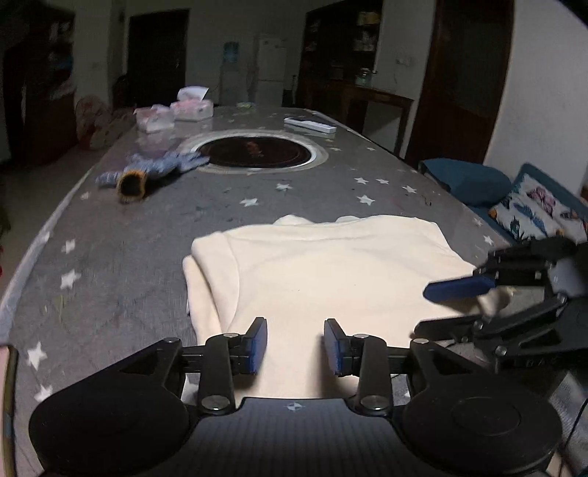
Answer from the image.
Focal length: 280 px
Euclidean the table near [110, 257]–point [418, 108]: 267.4 centimetres
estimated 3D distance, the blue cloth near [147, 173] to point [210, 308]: 22.4 centimetres
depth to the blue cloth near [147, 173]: 30.0 centimetres
